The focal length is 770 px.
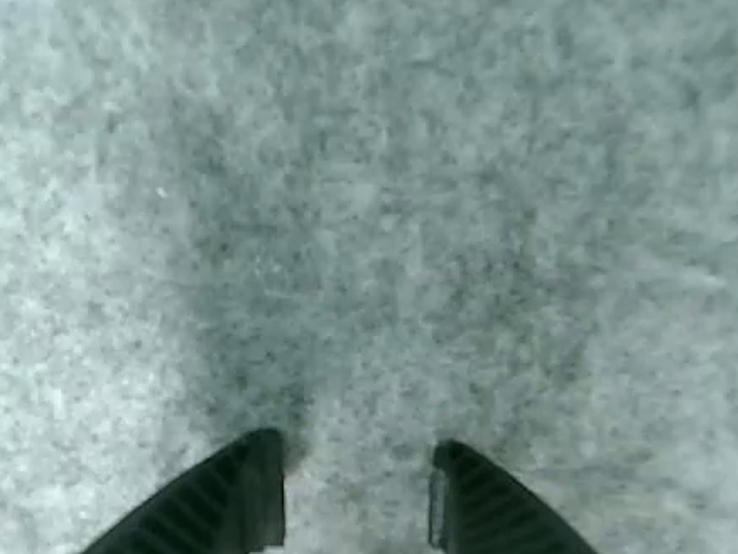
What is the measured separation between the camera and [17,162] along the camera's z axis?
0.337 feet

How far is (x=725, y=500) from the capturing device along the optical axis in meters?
0.139

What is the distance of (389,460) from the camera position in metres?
0.129

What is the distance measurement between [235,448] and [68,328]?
31mm

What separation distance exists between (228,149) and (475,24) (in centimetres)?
3.6

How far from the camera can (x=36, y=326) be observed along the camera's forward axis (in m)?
0.112

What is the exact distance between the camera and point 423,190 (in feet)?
0.364

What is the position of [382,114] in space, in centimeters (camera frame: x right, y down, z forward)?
(0.2, -2.2, 10.6)

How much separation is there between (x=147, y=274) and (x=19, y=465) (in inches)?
1.60

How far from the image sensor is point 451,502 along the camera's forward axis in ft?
0.350

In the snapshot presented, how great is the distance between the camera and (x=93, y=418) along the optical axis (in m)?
0.119

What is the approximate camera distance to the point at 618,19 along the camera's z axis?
10.5 cm

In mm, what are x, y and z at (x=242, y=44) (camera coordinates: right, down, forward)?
(-16, -30, 101)

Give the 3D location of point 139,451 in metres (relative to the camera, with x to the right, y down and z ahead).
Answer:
(-0.038, 0.029, 0.123)

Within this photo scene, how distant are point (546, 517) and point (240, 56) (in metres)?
0.072

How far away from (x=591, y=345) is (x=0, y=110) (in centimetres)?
9.3

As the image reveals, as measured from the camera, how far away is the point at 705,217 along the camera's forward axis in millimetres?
117
